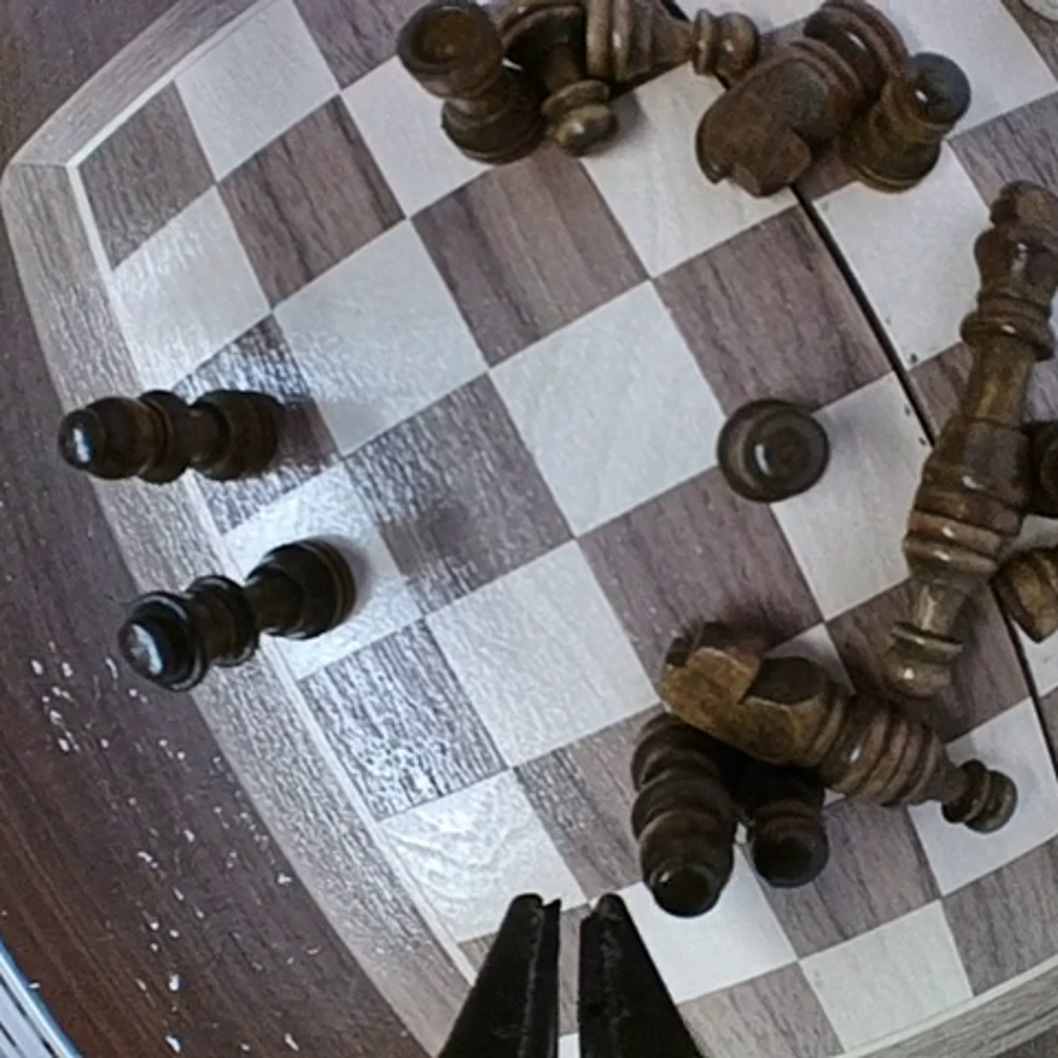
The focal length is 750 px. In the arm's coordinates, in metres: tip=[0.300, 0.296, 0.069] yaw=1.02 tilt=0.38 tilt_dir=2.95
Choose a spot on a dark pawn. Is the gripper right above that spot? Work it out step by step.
Dark pawn: pixel (296, 596)
Going straight down, the gripper lands at: (593, 822)
Gap right in the picture ≈ -0.045 m
Gap up in the picture ≈ 0.043 m
Picture right, in the arm's axes = (cos(yaw), sin(yaw)) = (cos(1.02), sin(1.02)) = (0.523, 0.852)
Picture up, in the arm's axes = (-sin(yaw), cos(yaw)) = (-0.852, 0.523)
Move = gap right × picture right + gap up × picture up = -0.045 × (0.523, 0.852) + 0.043 × (-0.852, 0.523) = (-0.060, -0.016) m
Target = tip + move = (0.300, 0.296) + (-0.060, -0.016) = (0.240, 0.280) m
Distance to move = √((-0.060)² + (-0.016)²) = 0.062 m
Lined up (within 0.02 m)? 0.062 ≥ 0.02, so no
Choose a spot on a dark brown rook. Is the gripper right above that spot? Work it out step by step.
Dark brown rook: pixel (448, 42)
Going straight down, the gripper lands at: (593, 822)
Gap right in the picture ≈ -0.012 m
Gap up in the picture ≈ 0.119 m
Picture right, in the arm's axes = (cos(yaw), sin(yaw)) = (cos(1.02), sin(1.02)) = (0.523, 0.852)
Picture up, in the arm's axes = (-sin(yaw), cos(yaw)) = (-0.852, 0.523)
Move = gap right × picture right + gap up × picture up = -0.012 × (0.523, 0.852) + 0.119 × (-0.852, 0.523) = (-0.108, 0.052) m
Target = tip + move = (0.300, 0.296) + (-0.108, 0.052) = (0.192, 0.348) m
Distance to move = √((-0.108)² + 0.052²) = 0.120 m
Lined up (within 0.02 m)? 0.120 ≥ 0.02, so no
